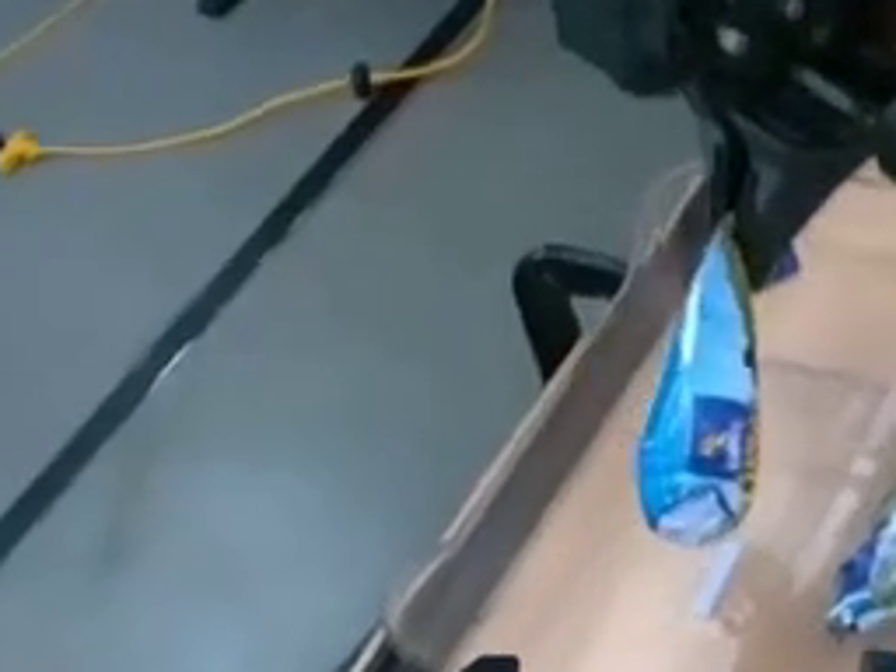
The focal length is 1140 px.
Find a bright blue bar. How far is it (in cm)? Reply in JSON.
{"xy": [701, 432], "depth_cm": 33.6}
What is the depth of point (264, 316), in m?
1.945
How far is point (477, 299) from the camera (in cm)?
185.4
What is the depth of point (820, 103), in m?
0.333
